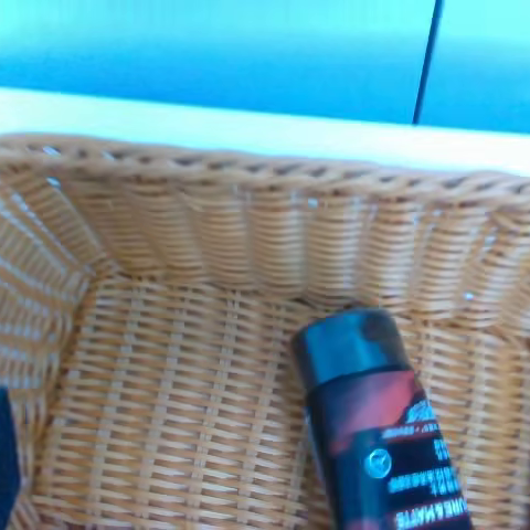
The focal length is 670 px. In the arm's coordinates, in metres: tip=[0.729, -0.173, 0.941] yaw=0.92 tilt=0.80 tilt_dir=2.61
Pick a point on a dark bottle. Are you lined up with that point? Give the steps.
Dark bottle: at (387, 469)
Going straight down, the gripper lands at: (319, 493)
Offset right in the image ≈ 0.024 m
Offset up in the image ≈ 0.006 m
Image right, in the arm's axes = (cos(yaw), sin(yaw)) = (cos(0.92), sin(0.92)) = (0.606, 0.796)
Image up, in the arm's axes = (-sin(yaw), cos(yaw)) = (-0.796, 0.606)
Move = offset right * image right + offset up * image up = 0.024 * (0.606, 0.796) + 0.006 * (-0.796, 0.606) = (0.010, 0.023) m
New position = tip + move = (0.729, -0.173) + (0.010, 0.023) = (0.739, -0.150) m
Distance to move = sqrt(0.010^2 + 0.023^2) = 0.025 m
Lined up (within 0.02 m)? 0.025 >= 0.02, so no
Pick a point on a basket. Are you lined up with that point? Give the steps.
Basket: at (126, 284)
Going straight down, the gripper lands at: (319, 493)
Offset right in the image ≈ -0.090 m
Offset up in the image ≈ 0.099 m
Image right, in the arm's axes = (cos(yaw), sin(yaw)) = (cos(0.92), sin(0.92)) = (0.606, 0.796)
Image up, in the arm's axes = (-sin(yaw), cos(yaw)) = (-0.796, 0.606)
Move = offset right * image right + offset up * image up = -0.090 * (0.606, 0.796) + 0.099 * (-0.796, 0.606) = (-0.133, -0.012) m
New position = tip + move = (0.729, -0.173) + (-0.133, -0.012) = (0.596, -0.185) m
Distance to move = sqrt((-0.133)^2 + (-0.012)^2) = 0.134 m
Lined up (within 0.02 m)? 0.134 >= 0.02, so no
